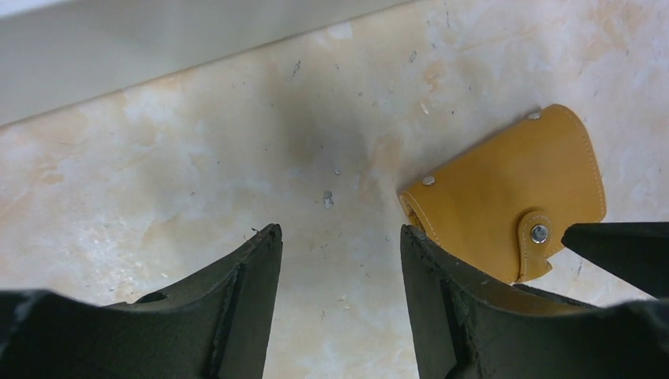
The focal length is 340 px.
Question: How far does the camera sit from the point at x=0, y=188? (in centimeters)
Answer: About 14.0 centimeters.

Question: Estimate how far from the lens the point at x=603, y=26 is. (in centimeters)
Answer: About 20.2 centimeters.

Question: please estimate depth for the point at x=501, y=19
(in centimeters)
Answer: About 18.6 centimeters.

